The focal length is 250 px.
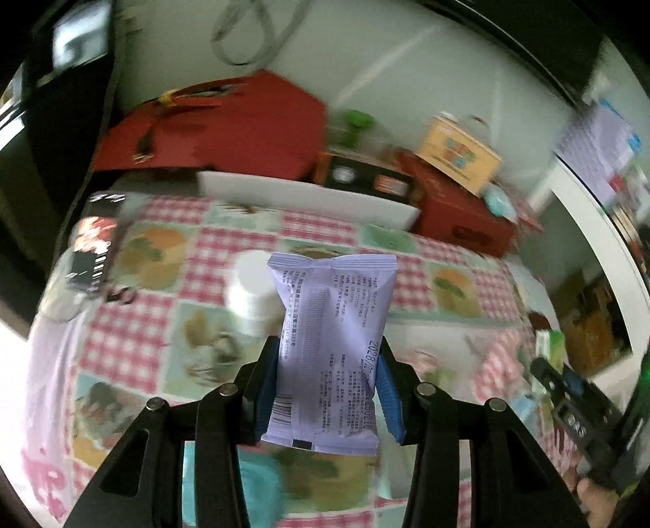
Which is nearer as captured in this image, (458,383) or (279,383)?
(279,383)

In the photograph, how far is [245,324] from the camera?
244 millimetres

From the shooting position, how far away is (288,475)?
19.9 cm

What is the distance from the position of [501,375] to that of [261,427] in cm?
34.3

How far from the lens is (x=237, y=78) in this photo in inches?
15.12

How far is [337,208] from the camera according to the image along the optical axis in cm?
43.5

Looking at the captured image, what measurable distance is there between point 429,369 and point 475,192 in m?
0.50

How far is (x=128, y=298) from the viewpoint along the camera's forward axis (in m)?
0.25

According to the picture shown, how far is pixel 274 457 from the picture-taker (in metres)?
0.21

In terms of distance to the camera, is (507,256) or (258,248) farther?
(507,256)

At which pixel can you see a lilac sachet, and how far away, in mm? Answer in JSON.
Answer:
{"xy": [331, 345], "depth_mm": 101}

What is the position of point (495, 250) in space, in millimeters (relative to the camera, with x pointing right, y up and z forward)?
(478, 80, 574)

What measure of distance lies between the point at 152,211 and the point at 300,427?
40.3 centimetres

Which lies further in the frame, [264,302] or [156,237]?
[156,237]

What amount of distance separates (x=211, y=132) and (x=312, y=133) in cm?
18.5

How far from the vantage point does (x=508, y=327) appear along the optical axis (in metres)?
0.38

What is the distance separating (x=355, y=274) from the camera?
10.7 centimetres

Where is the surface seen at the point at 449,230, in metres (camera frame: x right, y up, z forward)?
(0.293, 0.113, 0.520)
